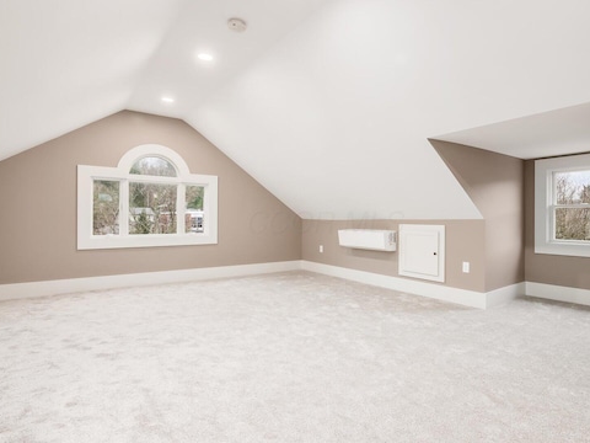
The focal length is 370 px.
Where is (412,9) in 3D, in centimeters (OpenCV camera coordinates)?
(77, -138, 232)

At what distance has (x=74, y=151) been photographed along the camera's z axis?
5.12m

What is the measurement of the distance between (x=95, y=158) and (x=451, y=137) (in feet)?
15.1

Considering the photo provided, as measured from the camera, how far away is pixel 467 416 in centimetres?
180

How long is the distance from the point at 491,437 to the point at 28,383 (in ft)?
8.56

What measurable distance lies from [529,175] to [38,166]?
6301 mm

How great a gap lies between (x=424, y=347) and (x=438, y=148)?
1.92 m

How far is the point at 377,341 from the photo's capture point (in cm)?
293

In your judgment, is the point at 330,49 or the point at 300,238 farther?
the point at 300,238

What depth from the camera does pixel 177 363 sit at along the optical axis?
2595mm

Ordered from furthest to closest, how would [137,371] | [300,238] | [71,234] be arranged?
[300,238], [71,234], [137,371]

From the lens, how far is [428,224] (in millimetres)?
4589

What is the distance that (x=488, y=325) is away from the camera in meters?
3.30

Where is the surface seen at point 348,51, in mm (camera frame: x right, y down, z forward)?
(439, -1372, 2916)

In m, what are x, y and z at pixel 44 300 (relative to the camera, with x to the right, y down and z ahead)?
(-2.93, 0.94, 4.58)

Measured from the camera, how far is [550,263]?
4327 mm

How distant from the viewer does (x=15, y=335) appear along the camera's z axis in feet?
10.8

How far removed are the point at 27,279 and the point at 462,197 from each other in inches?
210

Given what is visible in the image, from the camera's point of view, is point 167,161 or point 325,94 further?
point 167,161

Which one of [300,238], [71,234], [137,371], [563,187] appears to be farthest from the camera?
[300,238]

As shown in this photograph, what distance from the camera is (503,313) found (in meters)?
3.71

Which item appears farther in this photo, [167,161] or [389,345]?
[167,161]

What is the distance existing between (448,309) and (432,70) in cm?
251
